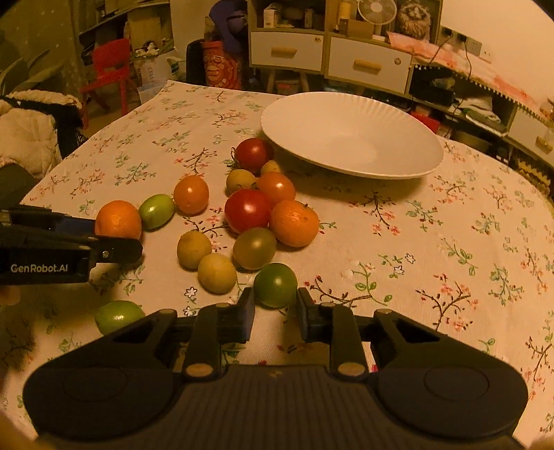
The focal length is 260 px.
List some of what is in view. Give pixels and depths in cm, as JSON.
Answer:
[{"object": "dark green tomato", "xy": [276, 284], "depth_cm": 14.4}, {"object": "white ribbed plate", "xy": [408, 117], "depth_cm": 28.6}, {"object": "red tomato", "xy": [248, 210], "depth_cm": 19.0}, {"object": "orange mandarin", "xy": [294, 223], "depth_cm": 17.9}, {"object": "olive-green tomato", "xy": [254, 248], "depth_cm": 17.3}]

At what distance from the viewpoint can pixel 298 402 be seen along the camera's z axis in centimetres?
4.6

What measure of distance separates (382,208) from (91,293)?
0.263 m

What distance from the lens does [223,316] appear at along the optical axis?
9.6 cm

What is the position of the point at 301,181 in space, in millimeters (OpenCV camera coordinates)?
(26, -53, 247)

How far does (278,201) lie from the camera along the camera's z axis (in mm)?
210

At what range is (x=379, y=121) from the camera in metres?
0.303

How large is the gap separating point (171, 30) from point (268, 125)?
1857 mm

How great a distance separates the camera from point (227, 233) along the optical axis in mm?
208

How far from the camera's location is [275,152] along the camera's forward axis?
0.281 meters

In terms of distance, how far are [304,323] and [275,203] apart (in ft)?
0.421

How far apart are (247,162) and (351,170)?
0.102m

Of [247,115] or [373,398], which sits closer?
[373,398]

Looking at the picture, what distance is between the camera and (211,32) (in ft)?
3.533

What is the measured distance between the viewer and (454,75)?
720 millimetres

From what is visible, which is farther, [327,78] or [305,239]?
[327,78]

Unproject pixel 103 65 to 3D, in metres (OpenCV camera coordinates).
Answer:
(-1.116, -1.110, 1.116)

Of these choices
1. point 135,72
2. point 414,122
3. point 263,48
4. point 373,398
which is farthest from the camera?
point 135,72
